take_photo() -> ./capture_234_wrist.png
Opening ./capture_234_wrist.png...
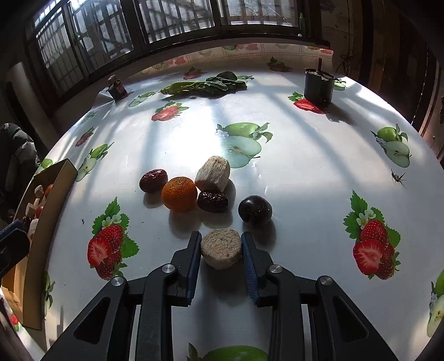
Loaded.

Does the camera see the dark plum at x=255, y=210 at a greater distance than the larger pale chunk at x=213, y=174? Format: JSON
{"value": false}
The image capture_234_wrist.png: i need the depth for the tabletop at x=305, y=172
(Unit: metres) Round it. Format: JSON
{"value_m": 0.16}
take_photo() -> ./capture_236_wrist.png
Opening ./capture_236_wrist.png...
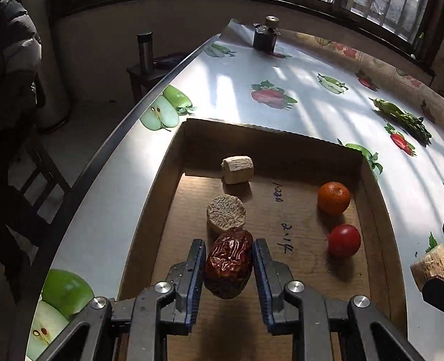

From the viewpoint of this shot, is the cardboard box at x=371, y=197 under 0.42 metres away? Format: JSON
{"value": true}
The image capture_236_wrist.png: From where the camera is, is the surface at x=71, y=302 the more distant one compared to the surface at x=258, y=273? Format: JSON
{"value": true}
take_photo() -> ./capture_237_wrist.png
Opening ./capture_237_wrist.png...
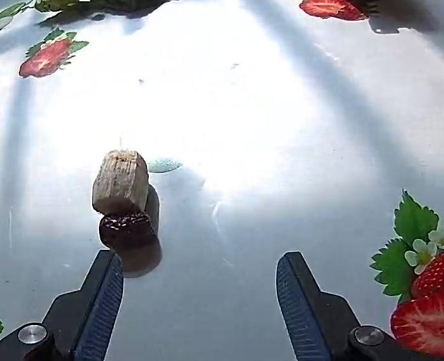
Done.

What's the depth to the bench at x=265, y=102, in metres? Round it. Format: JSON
{"value_m": 0.23}
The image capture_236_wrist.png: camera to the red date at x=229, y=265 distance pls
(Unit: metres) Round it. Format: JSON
{"value_m": 0.10}
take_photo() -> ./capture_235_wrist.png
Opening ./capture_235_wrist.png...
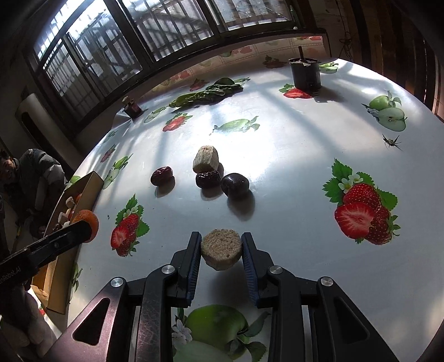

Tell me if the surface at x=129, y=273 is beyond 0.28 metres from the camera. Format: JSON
{"value": false}
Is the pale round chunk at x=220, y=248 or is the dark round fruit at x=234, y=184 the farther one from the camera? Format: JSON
{"value": "dark round fruit"}
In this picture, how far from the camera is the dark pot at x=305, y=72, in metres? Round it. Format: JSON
{"value_m": 0.24}
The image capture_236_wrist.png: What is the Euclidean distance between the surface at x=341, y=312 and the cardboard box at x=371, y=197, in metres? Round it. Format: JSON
{"value_m": 0.17}
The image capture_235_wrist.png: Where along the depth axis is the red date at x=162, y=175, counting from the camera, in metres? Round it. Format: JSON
{"value_m": 0.21}
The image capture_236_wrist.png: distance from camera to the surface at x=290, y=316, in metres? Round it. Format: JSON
{"value_m": 0.06}
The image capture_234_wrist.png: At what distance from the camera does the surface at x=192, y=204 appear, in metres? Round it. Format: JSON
{"value_m": 0.15}
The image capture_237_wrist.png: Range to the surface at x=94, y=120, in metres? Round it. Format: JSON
{"value_m": 0.25}
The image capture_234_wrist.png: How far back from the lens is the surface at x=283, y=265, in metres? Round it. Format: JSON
{"value_m": 0.11}
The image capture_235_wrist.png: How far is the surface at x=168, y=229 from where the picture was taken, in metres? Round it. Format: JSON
{"value_m": 0.17}
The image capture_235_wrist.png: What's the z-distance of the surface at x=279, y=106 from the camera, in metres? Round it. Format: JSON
{"value_m": 0.26}
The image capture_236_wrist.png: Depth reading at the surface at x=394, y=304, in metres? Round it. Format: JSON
{"value_m": 0.12}
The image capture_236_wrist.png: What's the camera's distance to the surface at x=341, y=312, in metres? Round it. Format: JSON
{"value_m": 0.06}
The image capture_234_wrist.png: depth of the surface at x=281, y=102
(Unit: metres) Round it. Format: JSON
{"value_m": 0.26}
